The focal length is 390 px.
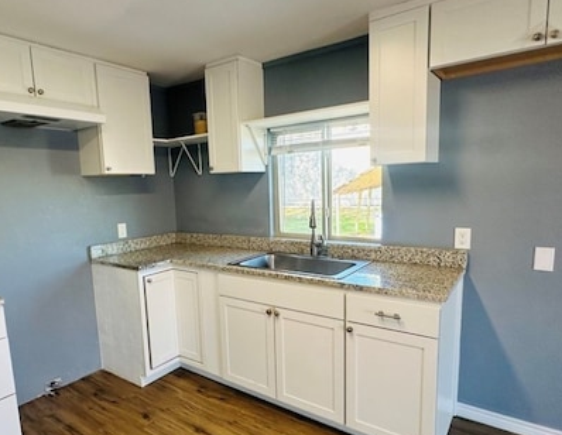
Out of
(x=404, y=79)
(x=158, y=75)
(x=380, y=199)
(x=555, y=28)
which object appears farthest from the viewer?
(x=158, y=75)

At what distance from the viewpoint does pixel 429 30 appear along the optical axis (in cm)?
212

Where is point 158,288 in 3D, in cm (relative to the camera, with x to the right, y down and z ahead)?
(-89, 52, 267)

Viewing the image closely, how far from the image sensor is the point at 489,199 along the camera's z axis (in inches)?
89.2

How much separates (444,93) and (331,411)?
1881 mm

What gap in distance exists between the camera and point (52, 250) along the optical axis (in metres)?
2.53

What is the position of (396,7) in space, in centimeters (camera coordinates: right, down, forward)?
(58, -108, 218)

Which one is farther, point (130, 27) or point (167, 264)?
point (167, 264)

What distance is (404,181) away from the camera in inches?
97.6

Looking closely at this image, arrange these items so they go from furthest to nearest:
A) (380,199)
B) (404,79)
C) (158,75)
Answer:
1. (158,75)
2. (380,199)
3. (404,79)

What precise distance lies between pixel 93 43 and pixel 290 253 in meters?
1.91

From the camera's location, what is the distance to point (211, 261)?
2619 millimetres

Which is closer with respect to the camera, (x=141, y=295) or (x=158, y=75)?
(x=141, y=295)

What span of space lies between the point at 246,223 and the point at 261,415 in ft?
4.78

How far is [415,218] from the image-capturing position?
97.0 inches

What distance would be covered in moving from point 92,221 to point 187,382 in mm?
1412

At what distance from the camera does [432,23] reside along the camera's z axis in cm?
211

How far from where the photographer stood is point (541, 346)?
2191 mm

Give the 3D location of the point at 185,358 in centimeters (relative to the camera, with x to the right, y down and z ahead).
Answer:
(-73, 107, 280)

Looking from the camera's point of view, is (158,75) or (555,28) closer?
(555,28)

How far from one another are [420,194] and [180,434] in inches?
78.8

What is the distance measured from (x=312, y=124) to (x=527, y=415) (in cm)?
215

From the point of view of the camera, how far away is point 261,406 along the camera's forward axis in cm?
244
